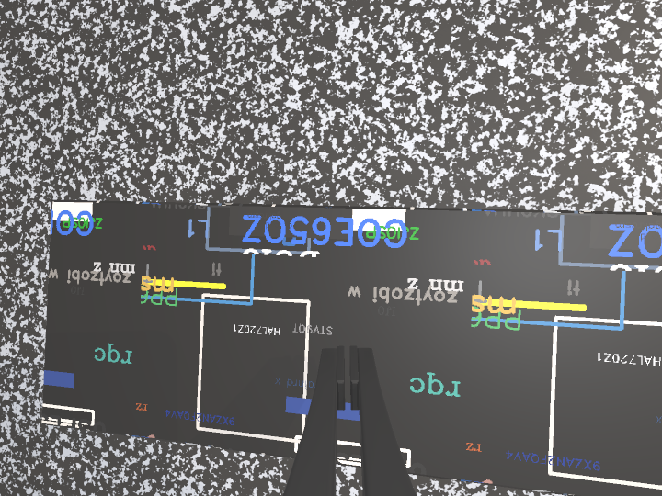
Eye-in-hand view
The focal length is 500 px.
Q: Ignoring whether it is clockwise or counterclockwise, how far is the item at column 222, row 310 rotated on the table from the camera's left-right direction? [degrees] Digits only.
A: 2
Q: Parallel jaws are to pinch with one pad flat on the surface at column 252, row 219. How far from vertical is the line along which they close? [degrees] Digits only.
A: 0
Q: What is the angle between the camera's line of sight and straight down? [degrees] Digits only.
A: 13
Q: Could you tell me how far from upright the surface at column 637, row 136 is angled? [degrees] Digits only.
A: 90
